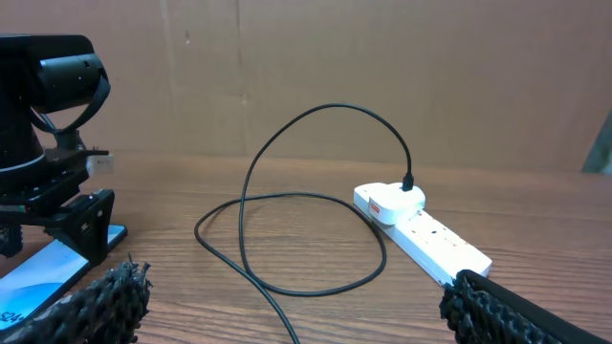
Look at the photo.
- gripper pushed 32 cm where it points... still short of the socket at 431,237?
- no
- left/right distance from the fingertips to the socket at 431,237
A rough figure will do. Tell me briefly.
- About 15 cm right.
- left/right distance from the fingertips to the phone at 48,275
A rough figure will do. Tell me briefly.
- Should be 27 cm left.
- please estimate depth for the phone at 48,275
A rough figure will do. Tell me briefly.
- Estimated at 33 cm.
